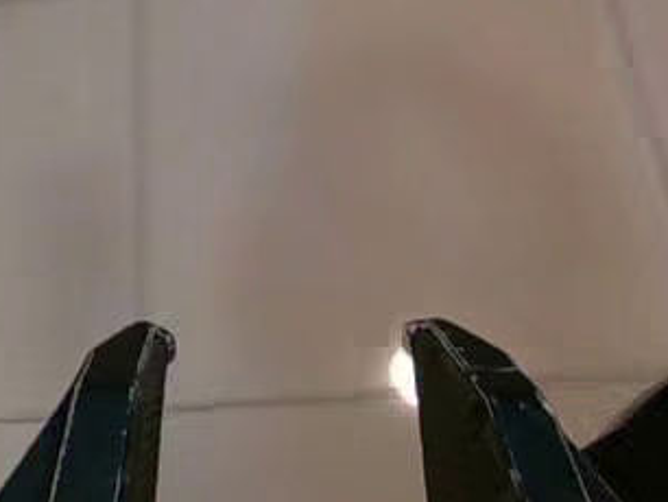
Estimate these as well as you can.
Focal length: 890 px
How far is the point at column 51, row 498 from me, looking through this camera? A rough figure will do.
7 cm
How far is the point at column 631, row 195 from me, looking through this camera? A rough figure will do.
94 cm
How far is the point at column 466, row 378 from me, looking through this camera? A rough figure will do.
9 cm
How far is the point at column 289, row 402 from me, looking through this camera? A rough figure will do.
85 cm
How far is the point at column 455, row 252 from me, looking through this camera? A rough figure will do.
91 cm
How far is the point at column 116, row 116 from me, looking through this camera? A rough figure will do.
96 cm
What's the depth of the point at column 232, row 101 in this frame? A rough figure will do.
97 cm
